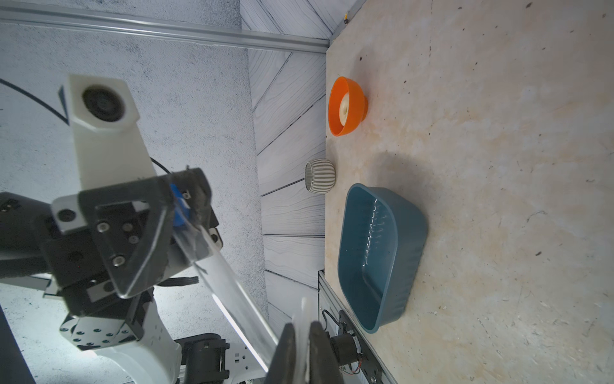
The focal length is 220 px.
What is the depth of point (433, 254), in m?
0.317
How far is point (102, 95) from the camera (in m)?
0.136
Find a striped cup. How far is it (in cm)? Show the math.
Location: (320, 176)
Opposite edges: (320, 159), (320, 193)
Span in pixels = 193 - 159 = 34 px
Actual span ~ 9.1 cm
Depth = focal length * actual span / span in pixels = 220 * 9.1 / 34 = 58.9 cm
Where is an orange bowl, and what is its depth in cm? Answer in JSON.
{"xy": [344, 85], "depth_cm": 43.8}
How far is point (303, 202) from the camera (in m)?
0.721
